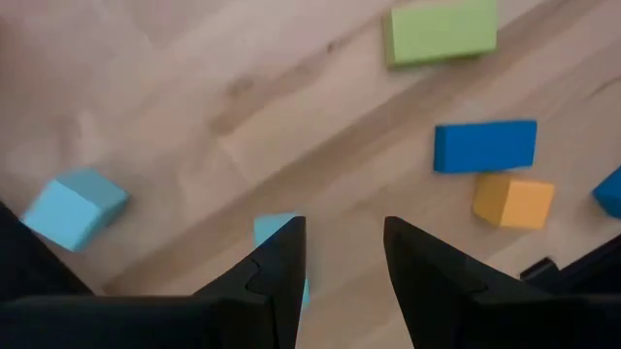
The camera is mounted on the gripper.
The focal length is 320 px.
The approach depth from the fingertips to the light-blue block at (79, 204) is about 1.9 inches.
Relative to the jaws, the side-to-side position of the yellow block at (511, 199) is 4.2 inches right.
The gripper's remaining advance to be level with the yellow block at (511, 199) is 2.9 inches.
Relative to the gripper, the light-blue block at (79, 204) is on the left.
